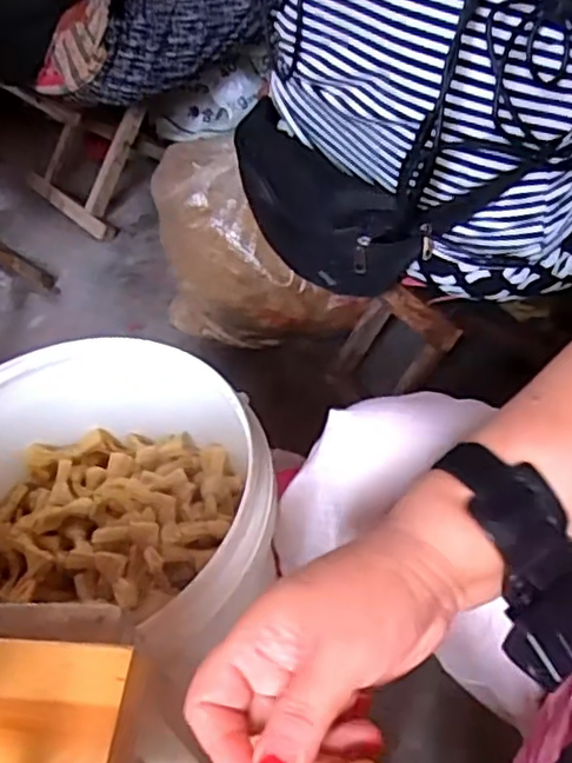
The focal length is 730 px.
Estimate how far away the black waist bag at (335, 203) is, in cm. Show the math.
Edges: (233, 137), (406, 272)
Physical size ~ 22.3 cm
Size in the image = sqrt((406 - 233)**2 + (272 - 137)**2) = 219 px
Depth = focal length * physical size / size in the image = 730 * 22.3 / 219 = 74.3 cm
